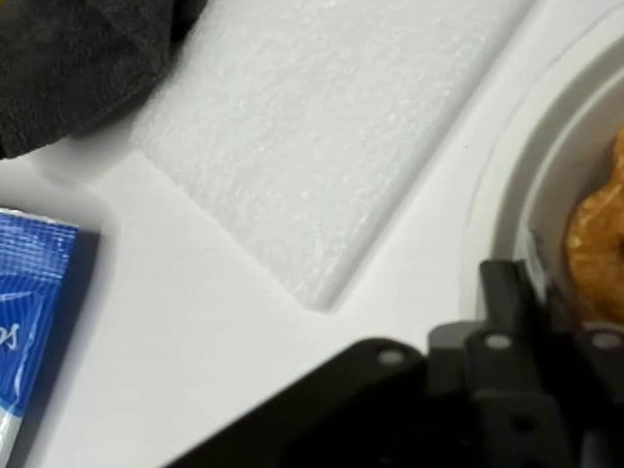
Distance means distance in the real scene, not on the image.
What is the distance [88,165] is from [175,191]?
0.052 meters

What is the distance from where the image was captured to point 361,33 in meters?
0.269

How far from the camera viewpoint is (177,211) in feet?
0.999

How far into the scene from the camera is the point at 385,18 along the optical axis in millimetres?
266

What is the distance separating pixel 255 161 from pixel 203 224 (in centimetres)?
3.5

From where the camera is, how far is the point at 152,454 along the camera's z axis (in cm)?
29.3

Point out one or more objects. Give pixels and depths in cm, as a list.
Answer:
- cake spatula [534, 253]: 16.9 cm

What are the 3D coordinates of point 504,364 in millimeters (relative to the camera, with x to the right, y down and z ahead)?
(31, 21, 118)

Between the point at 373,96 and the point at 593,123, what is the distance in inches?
3.80

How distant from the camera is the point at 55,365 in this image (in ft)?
1.062

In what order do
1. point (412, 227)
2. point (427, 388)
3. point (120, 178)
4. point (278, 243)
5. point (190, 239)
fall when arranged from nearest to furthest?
point (427, 388) < point (412, 227) < point (278, 243) < point (190, 239) < point (120, 178)

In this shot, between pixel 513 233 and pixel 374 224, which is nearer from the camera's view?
pixel 513 233

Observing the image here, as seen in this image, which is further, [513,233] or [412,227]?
[412,227]

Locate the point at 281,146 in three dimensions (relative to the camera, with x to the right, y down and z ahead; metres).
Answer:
(-0.011, -0.033, 0.278)

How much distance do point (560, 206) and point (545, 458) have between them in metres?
0.114

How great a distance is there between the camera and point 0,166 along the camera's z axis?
36.2cm

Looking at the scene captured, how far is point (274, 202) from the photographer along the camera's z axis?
27.7cm

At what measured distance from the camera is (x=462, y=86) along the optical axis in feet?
0.818
